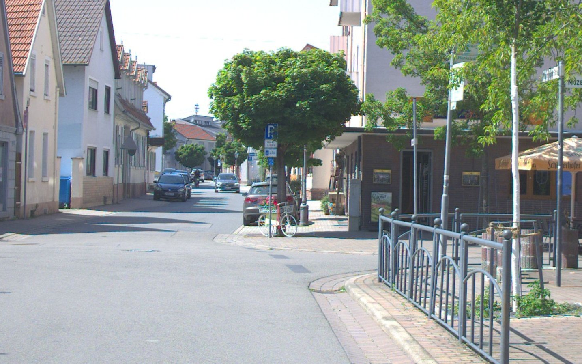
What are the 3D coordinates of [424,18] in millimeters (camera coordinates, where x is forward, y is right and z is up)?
(34511, 3303, 4036)

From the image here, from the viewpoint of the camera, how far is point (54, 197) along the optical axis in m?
47.6

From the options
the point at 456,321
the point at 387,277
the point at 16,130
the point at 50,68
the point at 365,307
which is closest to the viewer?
the point at 456,321

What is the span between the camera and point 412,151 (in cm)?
3941

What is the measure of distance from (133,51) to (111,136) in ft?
28.2

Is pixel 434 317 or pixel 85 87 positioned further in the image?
pixel 85 87

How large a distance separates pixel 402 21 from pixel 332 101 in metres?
3.09

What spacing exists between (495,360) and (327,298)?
7.15 m

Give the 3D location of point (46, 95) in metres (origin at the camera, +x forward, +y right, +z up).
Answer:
(45.68, -8.06, 2.82)

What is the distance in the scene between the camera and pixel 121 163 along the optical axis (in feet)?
210

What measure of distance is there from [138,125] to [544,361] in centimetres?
6493

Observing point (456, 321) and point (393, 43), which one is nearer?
point (456, 321)

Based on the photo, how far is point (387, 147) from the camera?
39.4m

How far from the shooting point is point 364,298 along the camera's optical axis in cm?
1791

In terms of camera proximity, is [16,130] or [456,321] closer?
[456,321]

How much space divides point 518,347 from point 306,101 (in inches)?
987

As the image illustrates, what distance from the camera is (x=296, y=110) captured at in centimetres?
3632

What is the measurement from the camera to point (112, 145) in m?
60.8

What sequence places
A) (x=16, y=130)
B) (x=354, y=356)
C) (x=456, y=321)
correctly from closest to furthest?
(x=354, y=356) → (x=456, y=321) → (x=16, y=130)

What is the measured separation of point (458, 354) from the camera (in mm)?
11285

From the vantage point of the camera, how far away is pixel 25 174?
4299 cm

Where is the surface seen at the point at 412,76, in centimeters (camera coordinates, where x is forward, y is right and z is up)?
(3944, 346, 299)

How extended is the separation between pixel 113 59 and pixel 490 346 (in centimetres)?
5007
